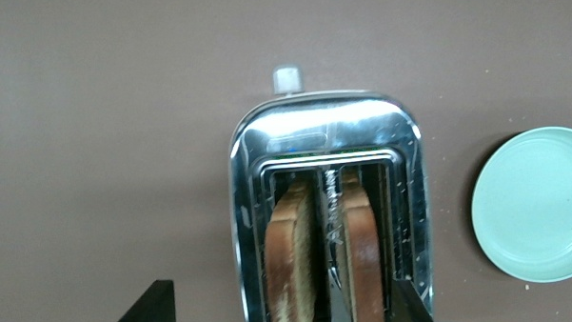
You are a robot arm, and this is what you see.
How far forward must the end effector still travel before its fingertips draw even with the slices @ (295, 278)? About 0.072 meters.
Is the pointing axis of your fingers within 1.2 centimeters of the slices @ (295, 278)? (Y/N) N.
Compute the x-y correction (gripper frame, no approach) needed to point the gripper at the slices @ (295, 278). Right 0.002 meters and down 0.029 meters.
